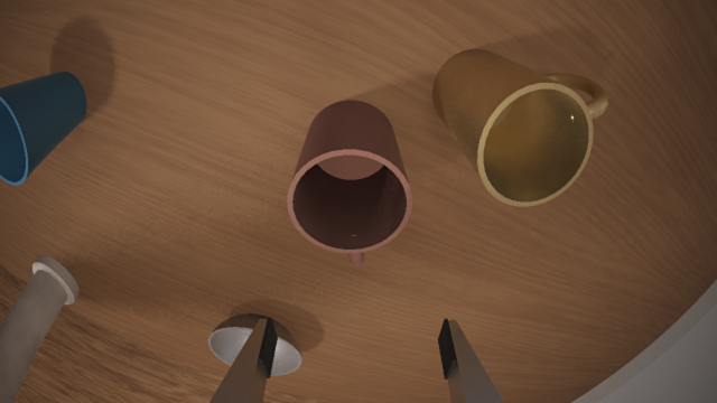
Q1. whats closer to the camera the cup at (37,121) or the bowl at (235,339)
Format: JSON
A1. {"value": "cup"}

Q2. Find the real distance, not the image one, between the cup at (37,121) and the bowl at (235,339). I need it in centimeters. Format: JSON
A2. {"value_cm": 34}

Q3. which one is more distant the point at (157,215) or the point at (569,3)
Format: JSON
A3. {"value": "point at (157,215)"}

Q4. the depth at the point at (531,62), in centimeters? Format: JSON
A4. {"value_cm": 21}

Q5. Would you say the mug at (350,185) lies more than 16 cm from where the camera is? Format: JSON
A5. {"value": true}

